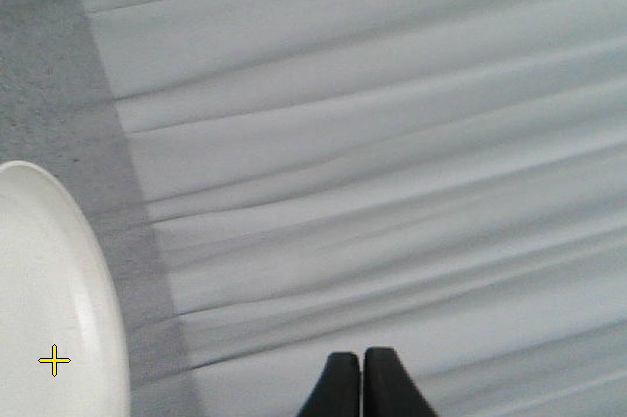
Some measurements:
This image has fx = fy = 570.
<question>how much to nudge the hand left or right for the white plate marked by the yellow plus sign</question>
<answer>19.4cm to the left</answer>
